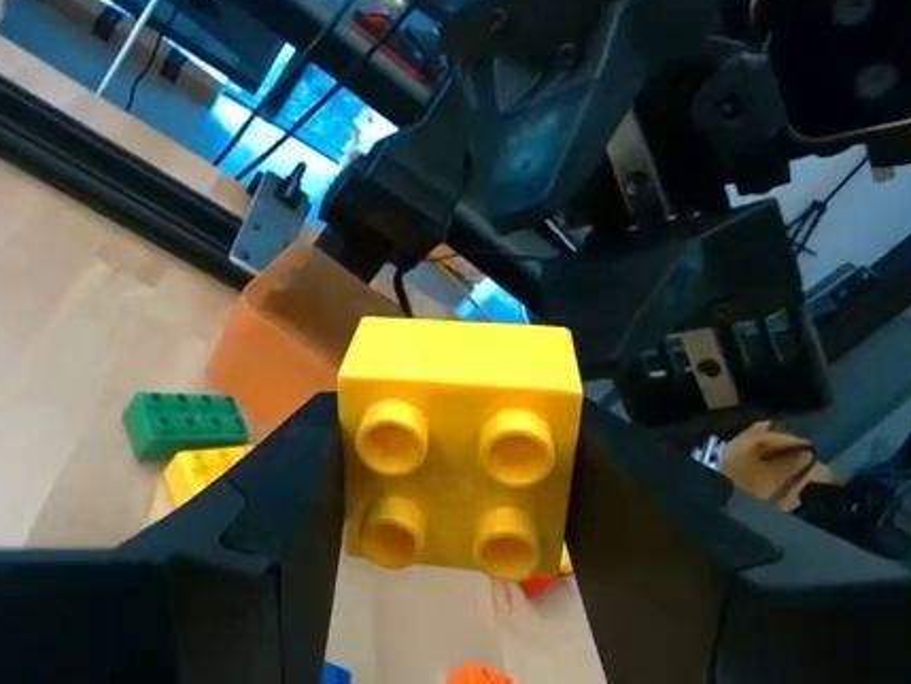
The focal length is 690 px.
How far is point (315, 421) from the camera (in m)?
0.093
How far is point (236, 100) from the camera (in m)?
3.051
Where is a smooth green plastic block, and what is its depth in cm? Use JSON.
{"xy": [175, 421], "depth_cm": 37.7}
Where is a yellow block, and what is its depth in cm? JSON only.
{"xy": [457, 389], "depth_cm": 9.0}
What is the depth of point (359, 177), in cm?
48.2
